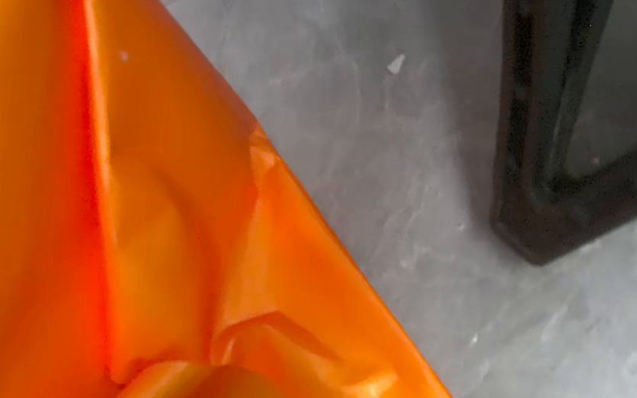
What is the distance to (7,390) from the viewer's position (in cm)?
8.6

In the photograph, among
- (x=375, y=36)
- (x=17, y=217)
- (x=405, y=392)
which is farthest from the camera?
(x=375, y=36)

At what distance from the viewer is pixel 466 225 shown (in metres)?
0.12

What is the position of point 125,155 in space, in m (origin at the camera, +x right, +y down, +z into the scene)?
(-0.034, -0.007, 0.102)

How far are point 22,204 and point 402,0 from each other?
113 mm

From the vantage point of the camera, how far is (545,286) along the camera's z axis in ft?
0.36

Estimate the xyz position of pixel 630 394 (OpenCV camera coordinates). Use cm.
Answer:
(6.5, 3.9, 9.6)

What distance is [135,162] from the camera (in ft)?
0.34

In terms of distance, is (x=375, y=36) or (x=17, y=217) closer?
(x=17, y=217)

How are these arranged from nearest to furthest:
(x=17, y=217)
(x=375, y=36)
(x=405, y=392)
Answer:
(x=17, y=217)
(x=405, y=392)
(x=375, y=36)

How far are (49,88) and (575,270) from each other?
107mm

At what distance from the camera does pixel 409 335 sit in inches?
4.66

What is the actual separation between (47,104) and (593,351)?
0.11m

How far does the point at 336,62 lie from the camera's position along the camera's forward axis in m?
0.16

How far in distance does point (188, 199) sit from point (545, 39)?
77 millimetres

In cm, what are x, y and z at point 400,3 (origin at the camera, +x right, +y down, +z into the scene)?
(2.6, -5.6, 15.6)

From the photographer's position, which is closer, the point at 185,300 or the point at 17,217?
the point at 17,217

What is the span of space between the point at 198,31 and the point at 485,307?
12.8 cm

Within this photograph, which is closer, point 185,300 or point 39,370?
point 39,370

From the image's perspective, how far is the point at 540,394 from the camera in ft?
0.34

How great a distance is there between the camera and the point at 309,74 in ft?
0.52

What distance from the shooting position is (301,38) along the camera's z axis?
0.542ft

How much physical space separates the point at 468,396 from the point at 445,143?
60mm
